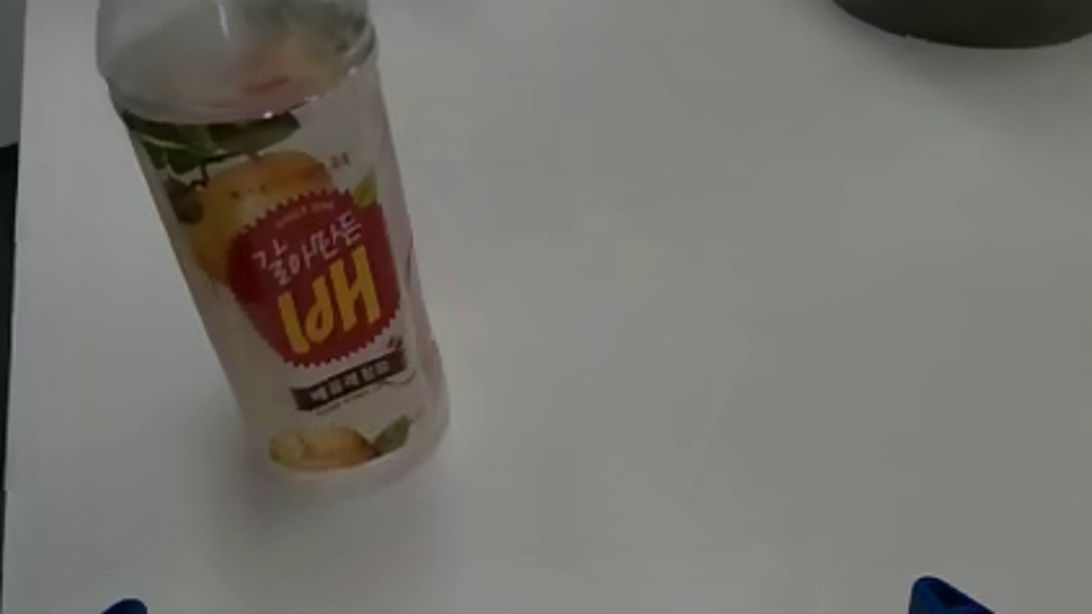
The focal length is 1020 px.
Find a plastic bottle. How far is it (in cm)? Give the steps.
Pixel: (311, 274)
Edge pixels: (127, 139), (380, 87)
Span in the image = √((380 − 127)² + (139 − 87)²) = 258 px
Real span ≈ 6.2 cm
Distance from the camera = focal length × real span / span in the image = 1020 × 6.2 / 258 = 24.5 cm
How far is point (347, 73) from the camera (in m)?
0.239
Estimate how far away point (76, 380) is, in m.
0.367
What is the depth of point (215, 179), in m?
0.240
